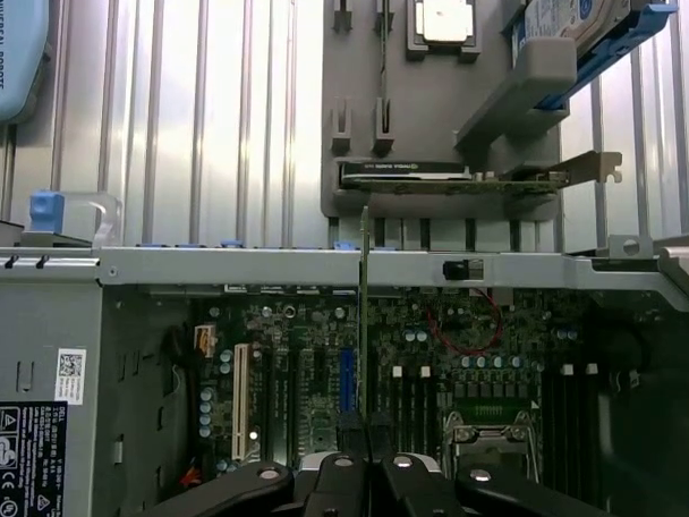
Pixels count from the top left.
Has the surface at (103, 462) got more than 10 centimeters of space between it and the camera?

Yep

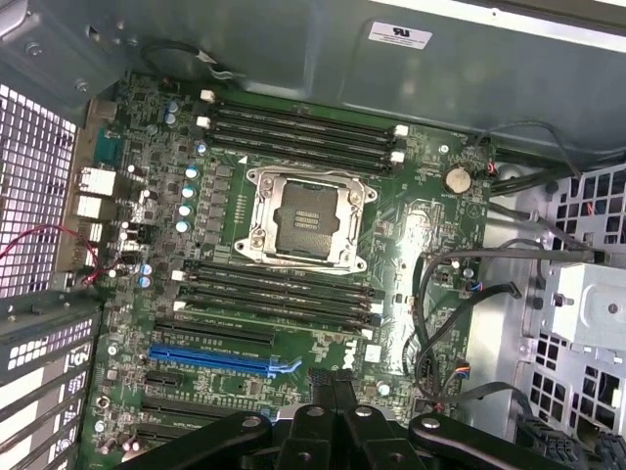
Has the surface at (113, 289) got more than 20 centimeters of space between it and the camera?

Yep

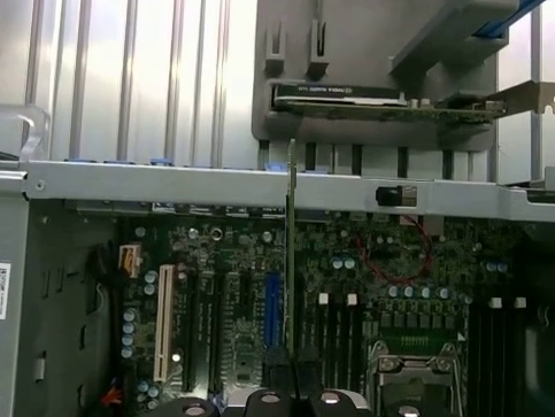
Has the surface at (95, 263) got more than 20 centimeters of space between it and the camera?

Yep

